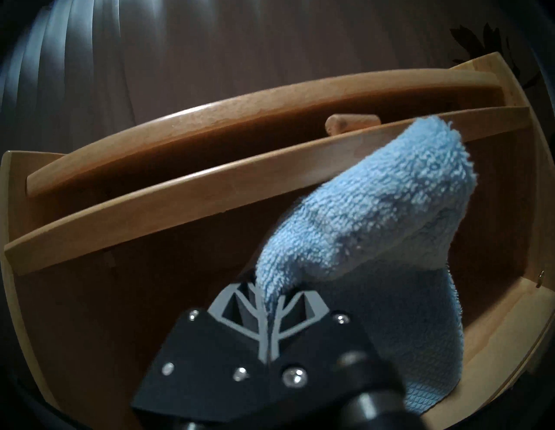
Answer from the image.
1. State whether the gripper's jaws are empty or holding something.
Holding something
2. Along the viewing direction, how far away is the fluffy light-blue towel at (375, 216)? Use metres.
~0.084 metres
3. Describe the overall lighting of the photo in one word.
Dim
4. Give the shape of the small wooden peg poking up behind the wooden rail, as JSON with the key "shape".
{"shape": "cylindrical"}
